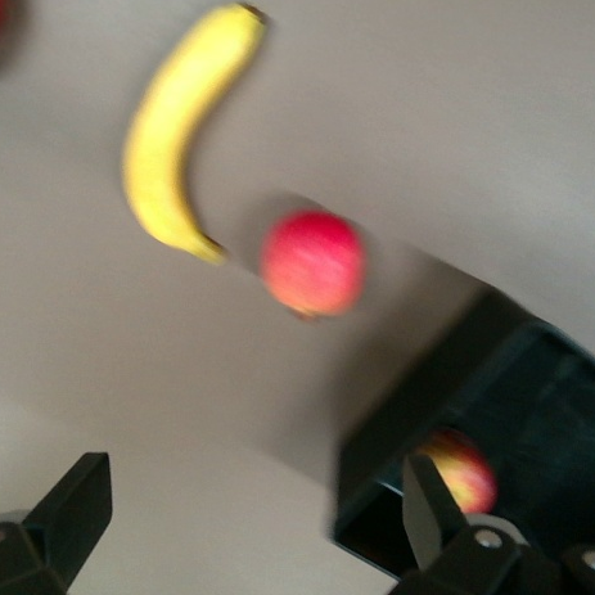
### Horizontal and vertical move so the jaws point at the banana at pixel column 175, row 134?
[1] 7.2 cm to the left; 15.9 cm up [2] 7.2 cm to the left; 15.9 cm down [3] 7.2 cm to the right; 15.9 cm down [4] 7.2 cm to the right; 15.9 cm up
1

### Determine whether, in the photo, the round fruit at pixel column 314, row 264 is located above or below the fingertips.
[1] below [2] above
2

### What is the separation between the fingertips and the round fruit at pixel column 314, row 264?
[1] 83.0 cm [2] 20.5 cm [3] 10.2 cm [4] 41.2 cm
2

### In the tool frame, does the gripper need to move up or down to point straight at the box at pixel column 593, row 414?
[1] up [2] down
2

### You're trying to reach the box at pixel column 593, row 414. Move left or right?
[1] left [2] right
2

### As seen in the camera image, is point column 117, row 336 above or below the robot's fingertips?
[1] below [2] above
2

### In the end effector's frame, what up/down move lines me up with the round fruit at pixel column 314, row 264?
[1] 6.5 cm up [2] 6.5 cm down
1

